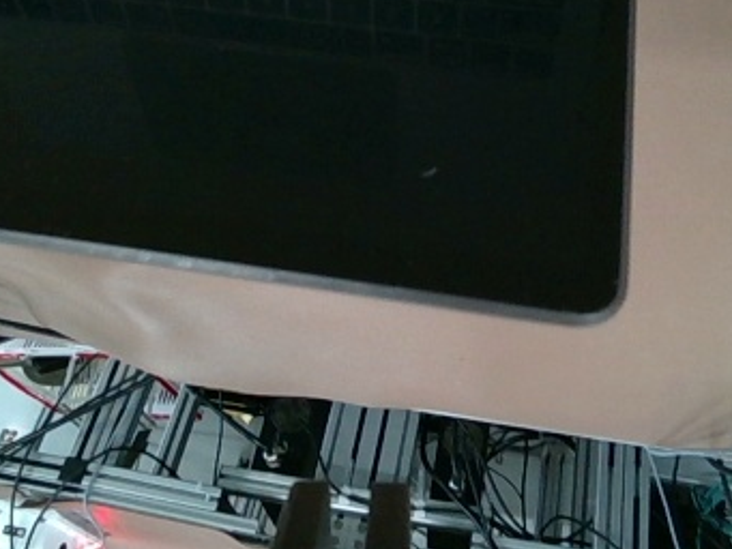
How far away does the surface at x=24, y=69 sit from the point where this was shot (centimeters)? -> 20.8 centimeters
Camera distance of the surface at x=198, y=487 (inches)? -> 52.1 inches
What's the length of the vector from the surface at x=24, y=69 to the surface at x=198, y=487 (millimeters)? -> 1191 millimeters
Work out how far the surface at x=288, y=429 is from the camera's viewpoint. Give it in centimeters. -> 144.9 centimeters
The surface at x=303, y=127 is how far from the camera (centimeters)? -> 19.1 centimeters
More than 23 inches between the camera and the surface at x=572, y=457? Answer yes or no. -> Yes
